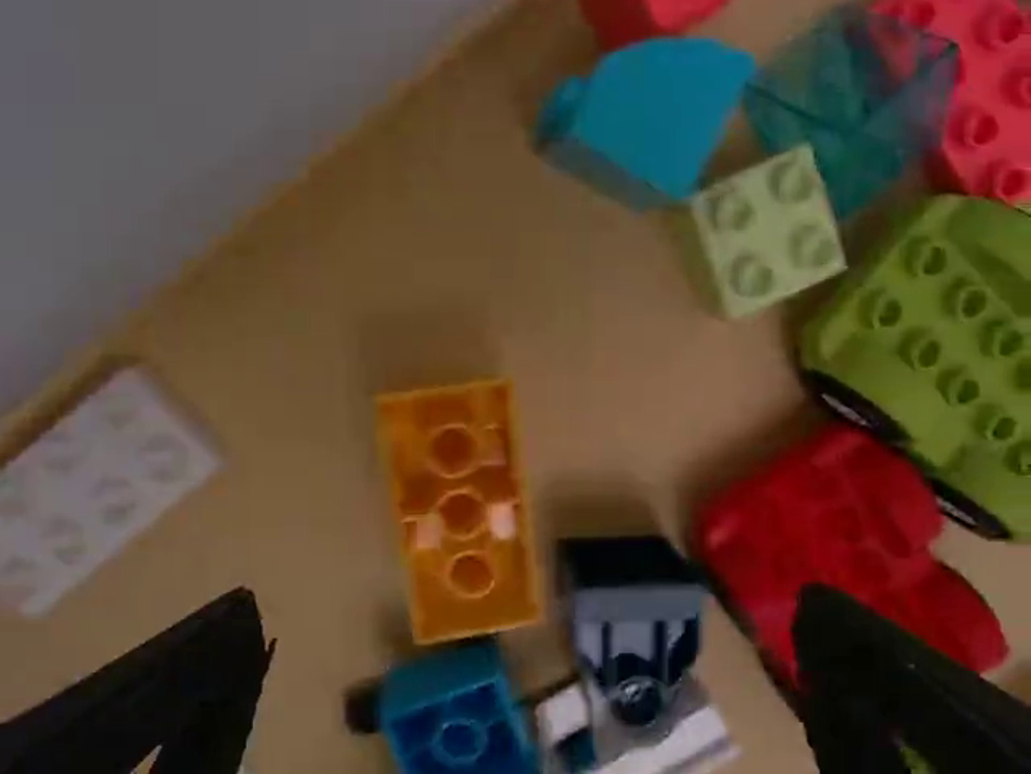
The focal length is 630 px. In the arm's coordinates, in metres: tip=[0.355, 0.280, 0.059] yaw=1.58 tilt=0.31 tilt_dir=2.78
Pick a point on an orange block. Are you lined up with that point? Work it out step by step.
Orange block: at (463, 508)
Going straight down, the gripper lands at: (503, 497)
Gap right in the picture ≈ -0.010 m
Gap up in the picture ≈ -0.003 m
Picture right, in the arm's axes = (cos(yaw), sin(yaw)) = (cos(1.58), sin(1.58)) = (-0.009, 1.000)
Picture up, in the arm's axes = (-sin(yaw), cos(yaw)) = (-1.000, -0.009)
Move = gap right × picture right + gap up × picture up = -0.010 × (-0.009, 1.000) + (-0.003) × (-1.000, -0.009) = (0.003, -0.010) m
Target = tip + move = (0.355, 0.280) + (0.003, -0.010) = (0.358, 0.270) m
Length of the move = √(0.003² + (-0.010)²) = 0.010 m
Lined up (within 0.02 m)? 0.010 < 0.02, so yes
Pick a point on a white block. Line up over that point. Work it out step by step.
White block: at (97, 486)
Going straight down, the gripper lands at: (503, 497)
Gap right in the picture ≈ -0.100 m
Gap up in the picture ≈ 0.002 m
Picture right, in the arm's axes = (cos(yaw), sin(yaw)) = (cos(1.58), sin(1.58)) = (-0.009, 1.000)
Picture up, in the arm's axes = (-sin(yaw), cos(yaw)) = (-1.000, -0.009)
Move = gap right × picture right + gap up × picture up = -0.100 × (-0.009, 1.000) + 0.002 × (-1.000, -0.009) = (-0.001, -0.100) m
Target = tip + move = (0.355, 0.280) + (-0.001, -0.100) = (0.354, 0.180) m
Length of the move = √((-0.001)² + (-0.100)²) = 0.100 m
Lined up to begin with (within 0.02 m)? 0.100 ≥ 0.02, so no
